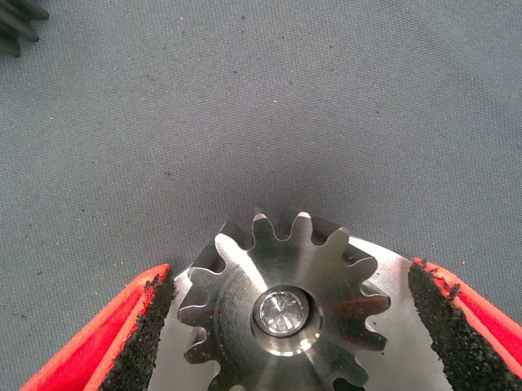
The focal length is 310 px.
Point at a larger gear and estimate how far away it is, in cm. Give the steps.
Location: (281, 314)
Edge pixels: (183, 299), (389, 299)
Apparent size = 389 − 183 = 206 px
Real size ≈ 4.9 cm
Depth = focal length × real size / apparent size = 310 × 4.9 / 206 = 7.4 cm
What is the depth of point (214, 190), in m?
0.109
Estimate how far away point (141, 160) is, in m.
0.108
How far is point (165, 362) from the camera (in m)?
0.103
